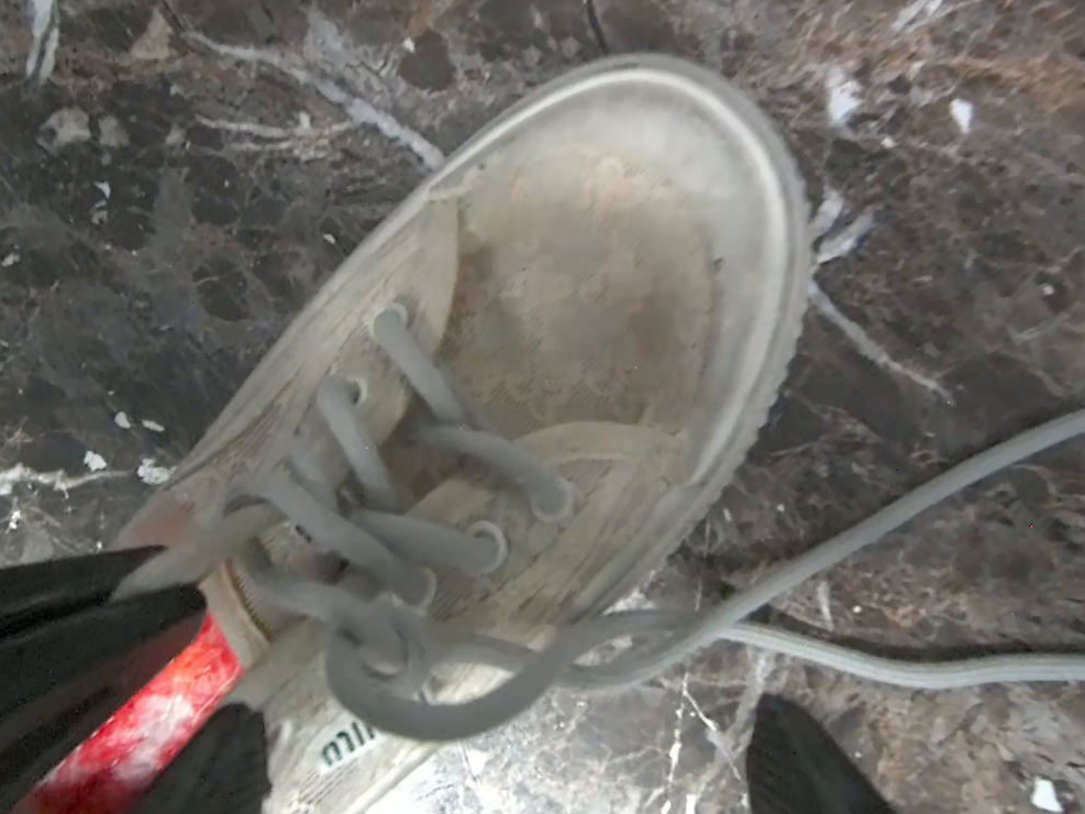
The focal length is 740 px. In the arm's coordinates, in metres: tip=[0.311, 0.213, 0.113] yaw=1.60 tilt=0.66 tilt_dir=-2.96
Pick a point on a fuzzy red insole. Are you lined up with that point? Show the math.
Fuzzy red insole: pixel (93, 783)
Going straight down, the gripper lands at: (527, 658)
Gap right in the picture ~ -0.112 m
Gap up in the picture ~ -0.041 m
Picture right, in the arm's axes = (cos(yaw), sin(yaw)) = (cos(1.60), sin(1.60)) = (-0.029, 1.000)
Picture up, in the arm's axes = (-sin(yaw), cos(yaw)) = (-1.000, -0.029)
Move = gap right * picture right + gap up * picture up = -0.112 * (-0.029, 1.000) + (-0.041) * (-1.000, -0.029) = (0.044, -0.111) m
Goal = tip + move = (0.311, 0.213) + (0.044, -0.111) = (0.355, 0.102) m
Length of the move = sqrt(0.044**2 + (-0.111)**2) = 0.119 m
Lined up (within 0.02 m)? 0.119 >= 0.02, so no
